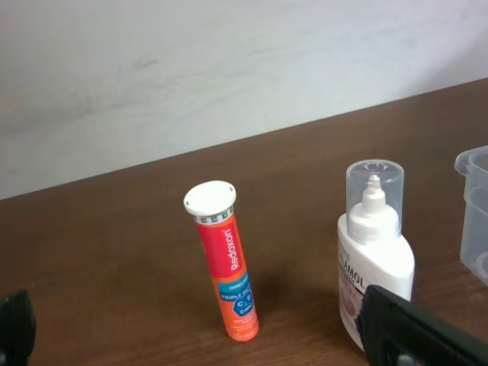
<question>Determine whether the white dropper bottle at (376, 257) is positioned to the right of the gripper in the frame. Return a boolean.</question>
<answer>True</answer>
<question>How far should you strafe to line up with the orange tube at (223, 262)?</question>
<answer>Right by 1.7 cm</answer>
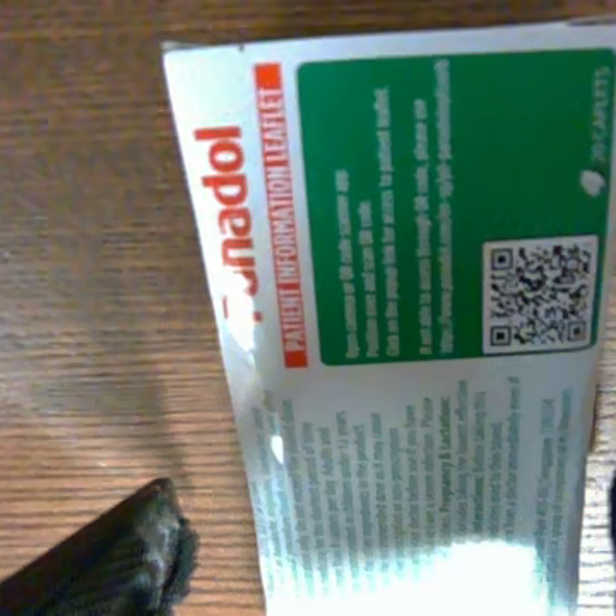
<question>How far should you strafe to line up with the white-and-green Panadol box at (411, 293)?</question>
<answer>Right by 0.5 cm</answer>
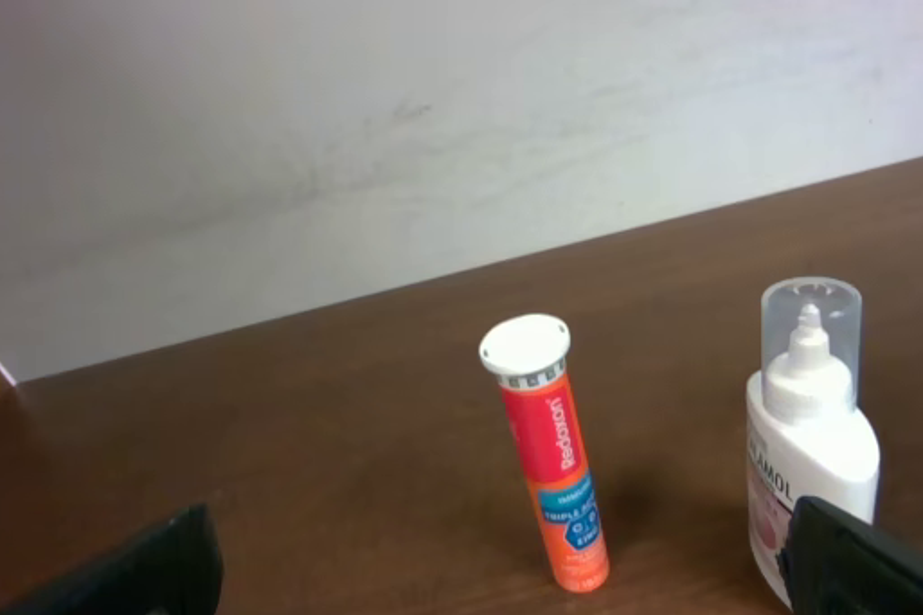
<question>How far should you strafe to line up with the white squeeze bottle at (812, 441)?</question>
<answer>Right by 10.5 cm</answer>
